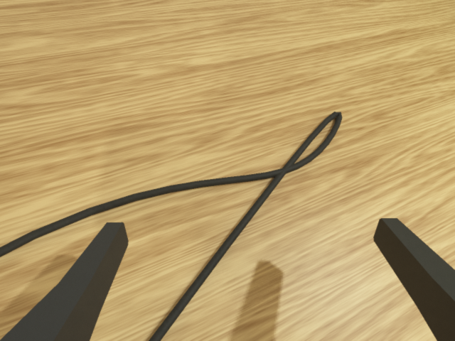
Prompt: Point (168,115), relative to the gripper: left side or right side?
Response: That's left.

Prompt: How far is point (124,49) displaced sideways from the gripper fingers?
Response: Probably 96 mm left.

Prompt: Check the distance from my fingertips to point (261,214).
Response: About 59 mm from point (261,214).

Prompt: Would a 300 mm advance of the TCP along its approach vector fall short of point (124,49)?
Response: No

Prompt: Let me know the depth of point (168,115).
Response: Close to 199 mm.

